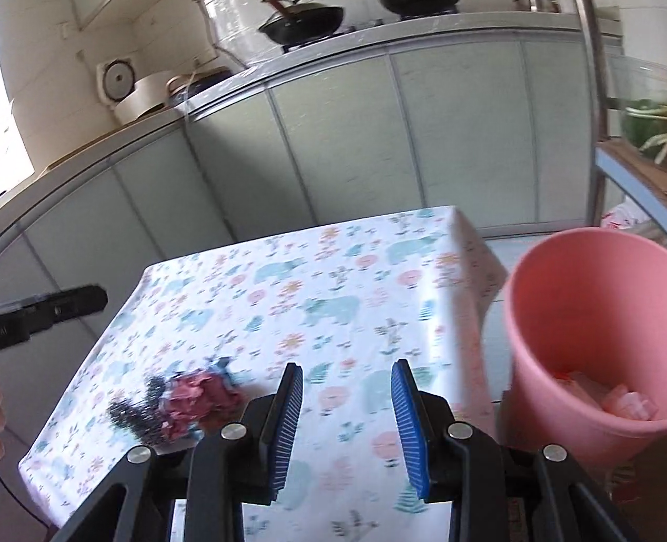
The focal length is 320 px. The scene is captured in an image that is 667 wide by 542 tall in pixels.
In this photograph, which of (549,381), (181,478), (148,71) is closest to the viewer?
(181,478)

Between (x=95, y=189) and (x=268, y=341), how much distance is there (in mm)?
795

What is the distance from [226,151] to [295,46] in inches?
19.18

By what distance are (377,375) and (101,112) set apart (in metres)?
1.74

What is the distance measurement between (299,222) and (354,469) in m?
1.08

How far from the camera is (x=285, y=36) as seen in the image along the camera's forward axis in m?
0.95

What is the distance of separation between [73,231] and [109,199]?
0.518 feet

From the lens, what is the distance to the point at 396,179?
1010 millimetres

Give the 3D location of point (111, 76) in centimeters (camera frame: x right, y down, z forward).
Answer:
(-110.7, -98.3, 111.0)

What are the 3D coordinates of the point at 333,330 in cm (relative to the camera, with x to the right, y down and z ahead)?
(0.0, 5.3, 28.6)

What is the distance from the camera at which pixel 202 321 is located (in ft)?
1.18

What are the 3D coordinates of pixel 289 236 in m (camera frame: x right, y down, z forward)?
(-0.059, -0.047, 0.435)

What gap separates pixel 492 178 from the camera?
919mm

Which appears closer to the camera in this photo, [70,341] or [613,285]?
[613,285]

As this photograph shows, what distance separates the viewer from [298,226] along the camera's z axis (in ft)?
3.98

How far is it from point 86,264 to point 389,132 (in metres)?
0.95

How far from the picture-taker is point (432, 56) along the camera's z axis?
73.8 centimetres

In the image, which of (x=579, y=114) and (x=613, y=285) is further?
(x=579, y=114)

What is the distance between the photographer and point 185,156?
3.499 ft

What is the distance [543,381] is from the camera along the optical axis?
0.16 meters

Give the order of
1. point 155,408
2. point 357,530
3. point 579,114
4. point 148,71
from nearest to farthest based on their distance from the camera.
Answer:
point 357,530 < point 155,408 < point 579,114 < point 148,71

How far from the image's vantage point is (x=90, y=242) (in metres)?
0.69
